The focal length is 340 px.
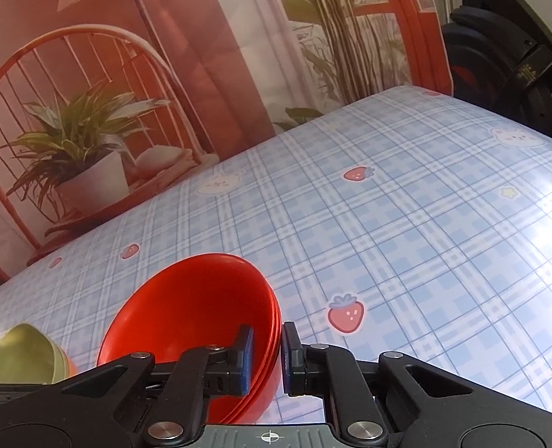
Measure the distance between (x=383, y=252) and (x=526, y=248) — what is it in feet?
0.369

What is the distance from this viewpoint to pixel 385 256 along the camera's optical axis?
0.242 metres

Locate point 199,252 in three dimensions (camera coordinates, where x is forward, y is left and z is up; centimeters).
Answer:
(32.9, 7.6, -2.7)

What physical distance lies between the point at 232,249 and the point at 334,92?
1.330 ft

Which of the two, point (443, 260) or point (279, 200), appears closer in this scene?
point (443, 260)

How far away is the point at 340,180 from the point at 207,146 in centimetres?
33.2

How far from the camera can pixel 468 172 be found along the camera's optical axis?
27.4 cm

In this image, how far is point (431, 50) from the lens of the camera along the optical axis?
55.0 cm

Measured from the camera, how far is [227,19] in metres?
0.467

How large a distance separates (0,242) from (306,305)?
67.9 cm

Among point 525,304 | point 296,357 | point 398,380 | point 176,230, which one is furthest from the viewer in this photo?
point 176,230

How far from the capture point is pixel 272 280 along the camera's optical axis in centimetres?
26.5

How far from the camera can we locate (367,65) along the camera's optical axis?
555 millimetres

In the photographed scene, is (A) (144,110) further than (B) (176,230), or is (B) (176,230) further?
(A) (144,110)

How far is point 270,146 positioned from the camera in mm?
456

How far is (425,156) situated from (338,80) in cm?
32.0

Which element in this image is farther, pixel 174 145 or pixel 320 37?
pixel 174 145

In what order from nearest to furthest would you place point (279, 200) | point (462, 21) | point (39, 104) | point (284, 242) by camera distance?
point (284, 242) < point (279, 200) < point (39, 104) < point (462, 21)

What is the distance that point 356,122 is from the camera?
0.419 m

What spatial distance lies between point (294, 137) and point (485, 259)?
1.026 ft

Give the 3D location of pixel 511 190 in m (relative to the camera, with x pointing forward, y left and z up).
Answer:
(0.239, -0.202, 0.033)

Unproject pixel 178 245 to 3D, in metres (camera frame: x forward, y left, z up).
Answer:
(0.350, 0.103, -0.022)

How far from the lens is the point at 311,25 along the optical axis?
500mm
